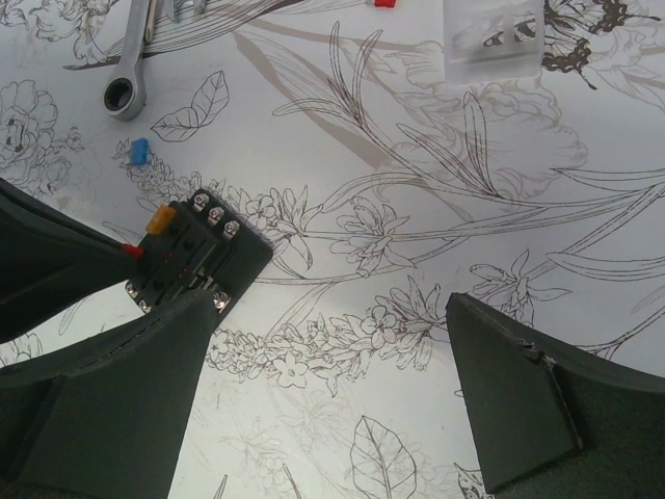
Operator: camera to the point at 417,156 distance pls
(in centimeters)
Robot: That's 23.0 cm.
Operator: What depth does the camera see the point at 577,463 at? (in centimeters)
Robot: Estimated at 7.5 cm.
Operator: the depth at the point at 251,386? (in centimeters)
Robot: Around 23.6 cm.
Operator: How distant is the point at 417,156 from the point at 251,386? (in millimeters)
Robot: My estimate is 162 mm.
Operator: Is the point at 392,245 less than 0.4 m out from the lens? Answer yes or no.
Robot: yes
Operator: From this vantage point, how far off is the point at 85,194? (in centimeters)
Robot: Around 30.2 cm.
